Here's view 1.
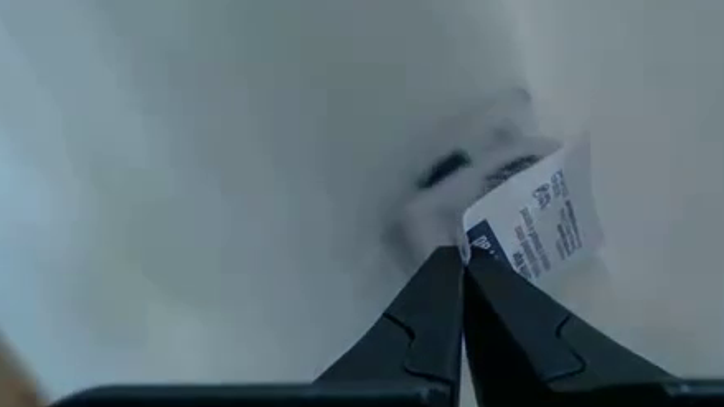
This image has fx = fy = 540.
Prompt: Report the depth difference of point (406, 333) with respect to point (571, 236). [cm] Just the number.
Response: -10.5

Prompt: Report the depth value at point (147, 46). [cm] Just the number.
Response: 14.0

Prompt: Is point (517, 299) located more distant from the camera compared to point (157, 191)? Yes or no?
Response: No

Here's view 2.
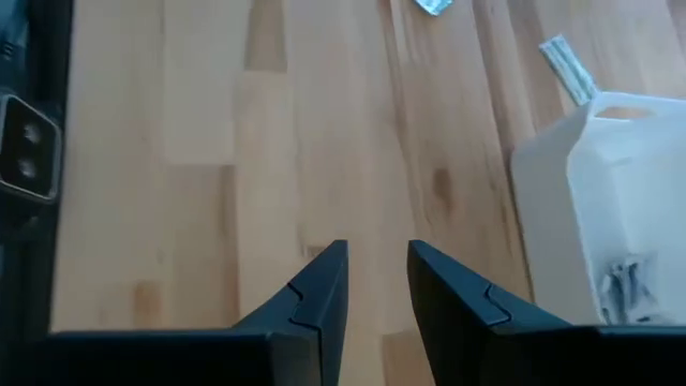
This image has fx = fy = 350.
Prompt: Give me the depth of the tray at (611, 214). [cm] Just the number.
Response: 32.5

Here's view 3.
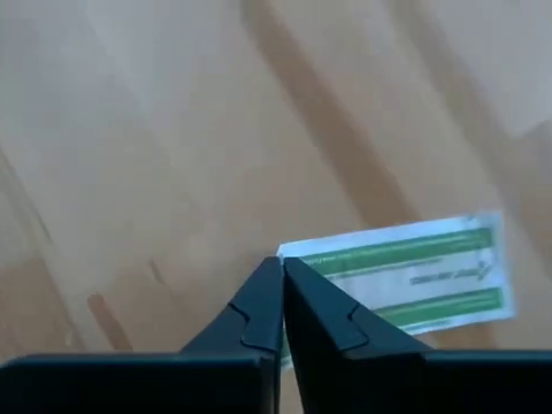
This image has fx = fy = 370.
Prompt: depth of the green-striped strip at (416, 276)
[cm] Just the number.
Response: 12.4

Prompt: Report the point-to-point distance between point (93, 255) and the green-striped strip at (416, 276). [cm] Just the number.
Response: 10.5

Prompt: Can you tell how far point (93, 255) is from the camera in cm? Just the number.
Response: 11.8

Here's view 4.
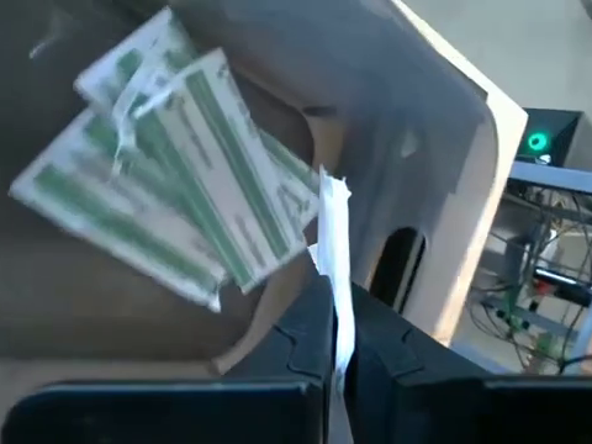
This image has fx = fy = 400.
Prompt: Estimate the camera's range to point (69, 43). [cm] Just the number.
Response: 11.8

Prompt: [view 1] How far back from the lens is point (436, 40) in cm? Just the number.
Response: 15.1

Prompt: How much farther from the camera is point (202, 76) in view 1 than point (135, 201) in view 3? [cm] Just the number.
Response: 2.5

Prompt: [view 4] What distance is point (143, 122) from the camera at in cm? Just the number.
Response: 12.9

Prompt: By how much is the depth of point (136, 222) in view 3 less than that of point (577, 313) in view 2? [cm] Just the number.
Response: 11.7

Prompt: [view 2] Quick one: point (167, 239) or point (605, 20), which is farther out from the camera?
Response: point (605, 20)

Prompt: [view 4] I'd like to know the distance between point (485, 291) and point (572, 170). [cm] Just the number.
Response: 91.2

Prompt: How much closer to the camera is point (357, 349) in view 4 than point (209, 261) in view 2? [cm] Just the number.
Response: 13.6

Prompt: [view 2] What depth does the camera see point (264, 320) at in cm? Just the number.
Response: 6.1

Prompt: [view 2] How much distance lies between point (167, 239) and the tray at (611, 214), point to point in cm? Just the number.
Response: 37.4

